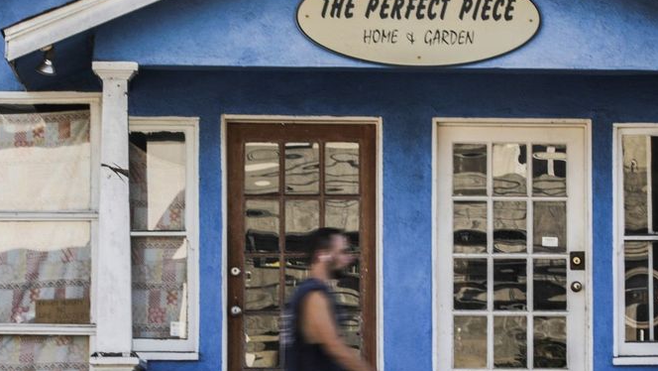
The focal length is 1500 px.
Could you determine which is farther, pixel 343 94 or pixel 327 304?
pixel 343 94

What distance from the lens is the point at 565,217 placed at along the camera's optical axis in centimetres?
931

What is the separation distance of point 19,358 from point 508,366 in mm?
2991

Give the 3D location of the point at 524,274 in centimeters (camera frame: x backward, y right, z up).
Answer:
(-928, 121, -55)

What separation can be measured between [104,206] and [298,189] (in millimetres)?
1374

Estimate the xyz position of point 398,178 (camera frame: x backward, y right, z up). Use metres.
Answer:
(-9.18, 0.43, 0.05)

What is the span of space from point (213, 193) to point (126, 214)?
81 cm

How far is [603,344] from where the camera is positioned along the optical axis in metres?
9.11

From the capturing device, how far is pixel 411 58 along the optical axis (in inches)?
330

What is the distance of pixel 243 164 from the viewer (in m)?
9.27

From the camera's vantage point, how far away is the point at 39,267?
29.8ft

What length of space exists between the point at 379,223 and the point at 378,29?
1337mm

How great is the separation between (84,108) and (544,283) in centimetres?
302

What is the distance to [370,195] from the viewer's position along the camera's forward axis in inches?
366

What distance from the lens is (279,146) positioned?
9.29 metres

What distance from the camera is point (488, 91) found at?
924cm

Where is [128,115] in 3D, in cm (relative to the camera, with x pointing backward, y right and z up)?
(-879, -117, 41)

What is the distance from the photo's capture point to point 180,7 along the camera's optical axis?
843cm

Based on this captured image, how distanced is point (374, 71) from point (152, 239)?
1698mm
